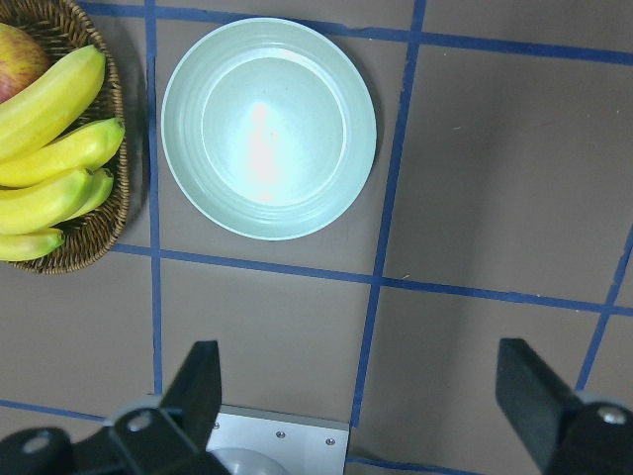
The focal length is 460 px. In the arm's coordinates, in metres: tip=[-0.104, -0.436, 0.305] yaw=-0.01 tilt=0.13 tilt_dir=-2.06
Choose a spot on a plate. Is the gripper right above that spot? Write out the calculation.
Plate: pixel (269, 119)
Where the gripper would land: (362, 180)
Gap right in the image ~ -0.087 m
Gap up in the image ~ 0.054 m
Image right, in the arm's axes = (cos(yaw), sin(yaw)) = (cos(-0.01), sin(-0.01)) = (1.000, -0.010)
Image up, in the arm's axes = (-sin(yaw), cos(yaw)) = (0.010, 1.000)
Move = gap right * image right + gap up * image up = -0.087 * (1.000, -0.010) + 0.054 * (0.010, 1.000) = (-0.086, 0.055) m
Goal = tip + move = (-0.104, -0.436) + (-0.086, 0.055) = (-0.190, -0.381) m
Length of the move = sqrt((-0.086)**2 + 0.055**2) = 0.102 m
Lined up (within 0.02 m)? 0.102 >= 0.02, so no
